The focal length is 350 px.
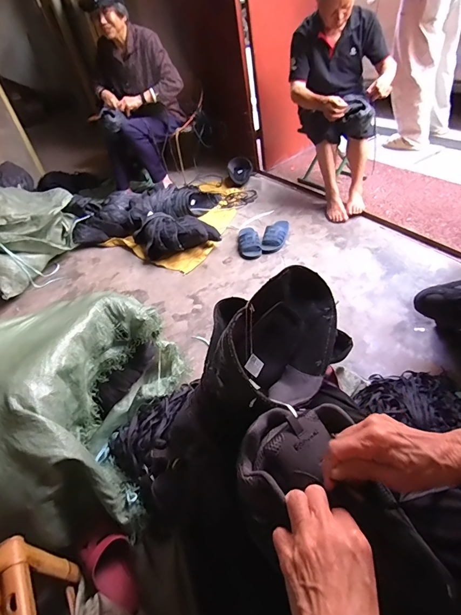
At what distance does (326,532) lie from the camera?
0.290m

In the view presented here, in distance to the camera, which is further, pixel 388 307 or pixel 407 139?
pixel 407 139

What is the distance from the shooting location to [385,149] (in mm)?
2410

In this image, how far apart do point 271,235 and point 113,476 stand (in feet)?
3.898

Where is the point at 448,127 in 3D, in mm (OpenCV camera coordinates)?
(1430, -1178, 2311)

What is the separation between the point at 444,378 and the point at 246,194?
149.1 cm

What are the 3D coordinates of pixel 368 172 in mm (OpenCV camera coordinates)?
(797, -781, 2034)

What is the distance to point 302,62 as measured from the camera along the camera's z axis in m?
1.700

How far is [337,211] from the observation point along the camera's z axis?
5.605 feet

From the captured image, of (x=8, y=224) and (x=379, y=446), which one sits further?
(x=8, y=224)

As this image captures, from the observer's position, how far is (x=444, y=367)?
103.3cm

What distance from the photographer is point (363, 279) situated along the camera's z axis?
137.0 centimetres

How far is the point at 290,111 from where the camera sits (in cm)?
228.5

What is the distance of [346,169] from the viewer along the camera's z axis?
2.104m

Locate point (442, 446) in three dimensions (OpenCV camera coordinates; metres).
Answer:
(0.196, 0.128, 0.325)

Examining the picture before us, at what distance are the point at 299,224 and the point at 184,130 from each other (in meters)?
1.109

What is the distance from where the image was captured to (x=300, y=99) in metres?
1.709

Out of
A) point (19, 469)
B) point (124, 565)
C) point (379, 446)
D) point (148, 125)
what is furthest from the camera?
point (148, 125)

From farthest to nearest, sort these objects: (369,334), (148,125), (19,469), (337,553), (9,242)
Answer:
(148,125) → (9,242) → (369,334) → (19,469) → (337,553)

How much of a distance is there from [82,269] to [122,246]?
24.1 centimetres

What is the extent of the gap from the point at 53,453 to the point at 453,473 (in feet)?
2.235

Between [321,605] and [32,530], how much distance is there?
658 millimetres

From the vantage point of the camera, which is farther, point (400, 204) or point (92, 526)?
point (400, 204)
